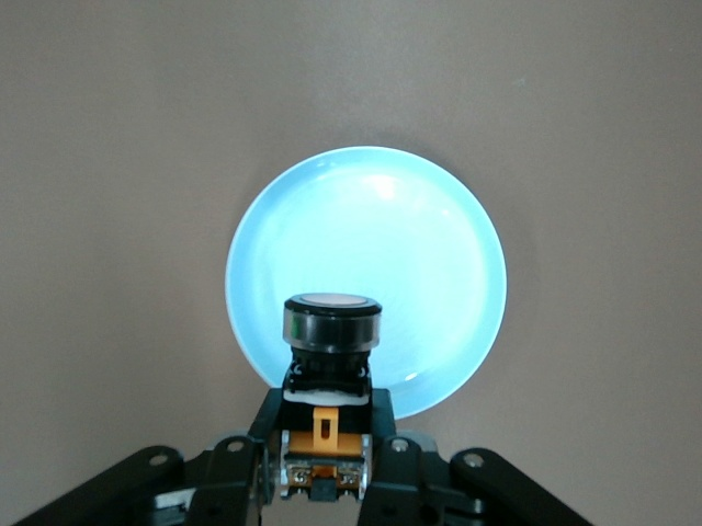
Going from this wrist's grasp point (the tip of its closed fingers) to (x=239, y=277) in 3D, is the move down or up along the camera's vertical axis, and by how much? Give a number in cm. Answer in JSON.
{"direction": "up", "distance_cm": 5.5}

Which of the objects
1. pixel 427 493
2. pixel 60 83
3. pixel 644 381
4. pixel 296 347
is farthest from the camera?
pixel 644 381

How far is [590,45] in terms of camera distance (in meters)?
0.277

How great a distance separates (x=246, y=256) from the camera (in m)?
0.286

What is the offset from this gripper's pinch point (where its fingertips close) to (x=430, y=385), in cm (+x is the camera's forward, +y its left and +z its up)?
(13.1, -6.3, -2.0)

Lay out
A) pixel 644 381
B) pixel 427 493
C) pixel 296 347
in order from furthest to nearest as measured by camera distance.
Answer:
pixel 644 381
pixel 296 347
pixel 427 493

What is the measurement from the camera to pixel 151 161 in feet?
0.949

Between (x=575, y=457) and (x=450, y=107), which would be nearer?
(x=450, y=107)

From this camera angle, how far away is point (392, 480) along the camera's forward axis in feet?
0.319

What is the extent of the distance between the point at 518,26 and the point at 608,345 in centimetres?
22.8

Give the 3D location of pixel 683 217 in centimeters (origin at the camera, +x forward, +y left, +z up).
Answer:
(29.0, -22.7, 3.5)

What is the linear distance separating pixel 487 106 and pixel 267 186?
15.5 cm

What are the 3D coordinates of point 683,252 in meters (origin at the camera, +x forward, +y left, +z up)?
(0.293, -0.229, 0.011)

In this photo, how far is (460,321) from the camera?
0.294 meters

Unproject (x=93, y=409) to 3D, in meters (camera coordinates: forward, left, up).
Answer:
(0.312, 0.193, -0.105)

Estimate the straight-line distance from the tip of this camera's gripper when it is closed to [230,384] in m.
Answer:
0.167

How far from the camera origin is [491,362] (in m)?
0.305

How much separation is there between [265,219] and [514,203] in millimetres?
170

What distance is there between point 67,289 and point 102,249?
1.58 inches

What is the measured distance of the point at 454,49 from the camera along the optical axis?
0.278 meters

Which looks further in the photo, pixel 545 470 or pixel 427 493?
pixel 545 470

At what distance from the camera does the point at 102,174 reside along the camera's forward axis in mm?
290

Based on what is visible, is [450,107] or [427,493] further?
[450,107]

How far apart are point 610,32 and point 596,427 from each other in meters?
0.275

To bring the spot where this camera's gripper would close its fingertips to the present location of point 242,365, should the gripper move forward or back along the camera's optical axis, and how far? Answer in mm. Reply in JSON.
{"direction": "forward", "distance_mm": 143}

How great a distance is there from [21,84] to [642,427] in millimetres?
498

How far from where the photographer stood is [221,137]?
28.7cm
